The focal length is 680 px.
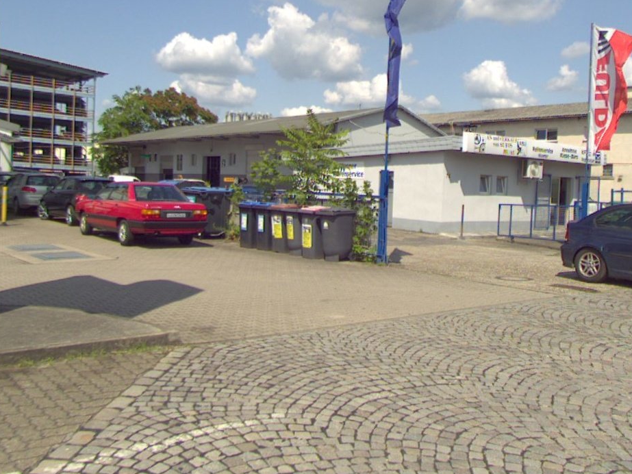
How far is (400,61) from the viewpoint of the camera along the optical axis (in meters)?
12.3

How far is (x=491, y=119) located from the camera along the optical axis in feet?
177

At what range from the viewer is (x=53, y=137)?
76546mm

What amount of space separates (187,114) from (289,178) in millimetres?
62204

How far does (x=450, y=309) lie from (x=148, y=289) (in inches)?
159

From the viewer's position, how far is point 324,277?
11.2 m

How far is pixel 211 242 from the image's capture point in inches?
661

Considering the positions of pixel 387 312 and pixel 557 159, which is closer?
pixel 387 312

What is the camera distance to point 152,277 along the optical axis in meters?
10.7

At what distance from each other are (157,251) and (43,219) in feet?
30.4

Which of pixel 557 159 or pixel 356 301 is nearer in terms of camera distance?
pixel 356 301

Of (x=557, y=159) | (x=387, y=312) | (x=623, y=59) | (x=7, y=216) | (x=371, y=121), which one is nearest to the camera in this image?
(x=387, y=312)

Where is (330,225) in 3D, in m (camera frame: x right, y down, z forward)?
(0.30, -0.23, 13.74)

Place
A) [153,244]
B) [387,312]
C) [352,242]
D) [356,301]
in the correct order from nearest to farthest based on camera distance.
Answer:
1. [387,312]
2. [356,301]
3. [352,242]
4. [153,244]

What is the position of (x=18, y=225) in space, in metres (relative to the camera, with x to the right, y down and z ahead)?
(-8.39, -0.32, 19.27)

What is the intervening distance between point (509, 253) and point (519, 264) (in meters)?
3.11

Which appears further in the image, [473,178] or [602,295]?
[473,178]

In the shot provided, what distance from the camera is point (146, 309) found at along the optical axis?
7.71m

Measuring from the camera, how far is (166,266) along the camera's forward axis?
12218 millimetres

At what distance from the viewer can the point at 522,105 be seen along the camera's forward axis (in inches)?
2269

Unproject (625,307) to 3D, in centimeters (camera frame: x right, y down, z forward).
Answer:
(409, 89, 898)

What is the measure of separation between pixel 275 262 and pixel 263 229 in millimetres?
2694

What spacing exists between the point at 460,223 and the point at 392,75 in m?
11.6
